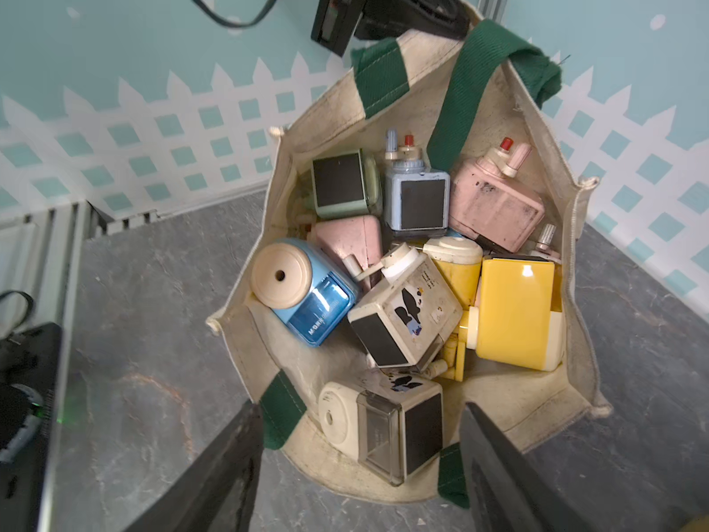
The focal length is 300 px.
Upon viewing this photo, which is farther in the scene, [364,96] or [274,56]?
[274,56]

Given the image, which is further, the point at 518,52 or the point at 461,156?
the point at 461,156

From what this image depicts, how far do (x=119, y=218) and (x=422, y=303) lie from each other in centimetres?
54.2

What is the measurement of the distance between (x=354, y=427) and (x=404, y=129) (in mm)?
254

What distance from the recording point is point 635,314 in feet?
1.209

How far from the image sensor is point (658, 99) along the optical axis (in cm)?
37.4

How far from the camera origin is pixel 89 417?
30.2cm

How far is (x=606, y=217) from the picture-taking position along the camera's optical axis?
47.1cm

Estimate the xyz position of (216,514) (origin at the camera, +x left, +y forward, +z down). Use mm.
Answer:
(30, 68, 51)

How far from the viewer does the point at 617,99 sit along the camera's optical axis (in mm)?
413

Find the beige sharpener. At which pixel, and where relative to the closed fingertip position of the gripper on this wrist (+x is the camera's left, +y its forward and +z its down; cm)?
(382,426), offset (-1.5, 10.2, 5.0)

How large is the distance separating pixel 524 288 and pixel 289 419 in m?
0.201

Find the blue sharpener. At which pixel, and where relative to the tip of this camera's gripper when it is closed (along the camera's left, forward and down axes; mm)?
(305, 297), offset (42, 138, -26)

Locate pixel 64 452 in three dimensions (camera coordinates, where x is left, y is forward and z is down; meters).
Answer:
(0.266, 0.286, 0.160)

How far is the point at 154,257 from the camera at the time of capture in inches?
16.26

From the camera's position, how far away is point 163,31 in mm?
376

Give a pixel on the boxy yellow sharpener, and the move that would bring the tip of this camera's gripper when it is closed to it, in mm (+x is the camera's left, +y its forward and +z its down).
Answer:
(517, 313), offset (-126, 136, -14)

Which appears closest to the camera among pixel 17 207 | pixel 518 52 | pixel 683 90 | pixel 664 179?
pixel 518 52

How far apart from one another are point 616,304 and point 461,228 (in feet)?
0.835

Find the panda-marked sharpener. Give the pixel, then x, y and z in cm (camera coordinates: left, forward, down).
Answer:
(404, 313), at (-3.7, 21.7, 3.2)

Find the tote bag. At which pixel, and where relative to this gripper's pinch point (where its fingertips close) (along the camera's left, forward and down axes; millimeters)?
(519, 414), offset (-109, 105, 45)

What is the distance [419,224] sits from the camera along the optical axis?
11.18 inches
